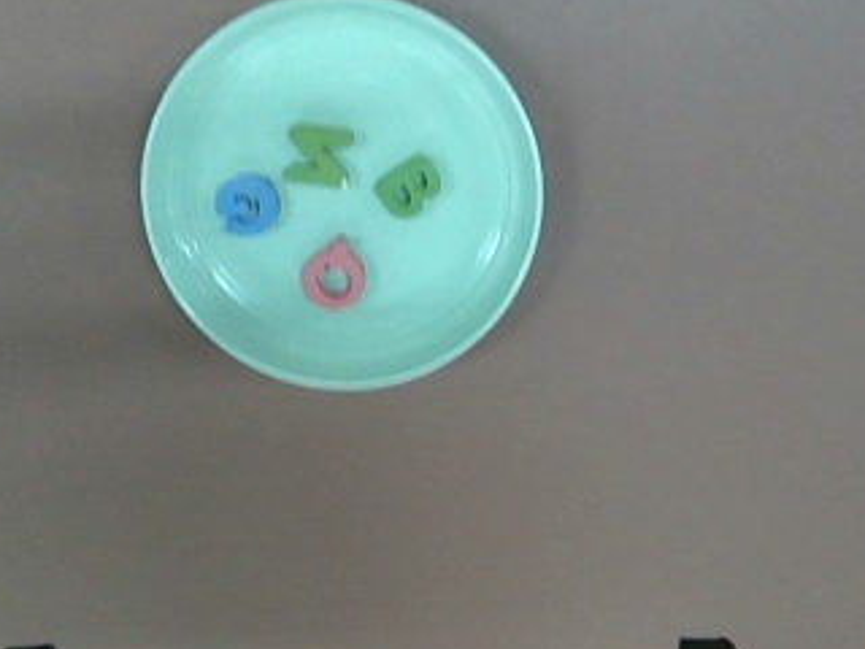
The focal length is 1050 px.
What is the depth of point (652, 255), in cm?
55.2
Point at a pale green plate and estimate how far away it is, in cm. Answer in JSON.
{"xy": [344, 106], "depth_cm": 52.8}
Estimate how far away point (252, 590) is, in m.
0.60
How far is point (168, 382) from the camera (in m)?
0.57
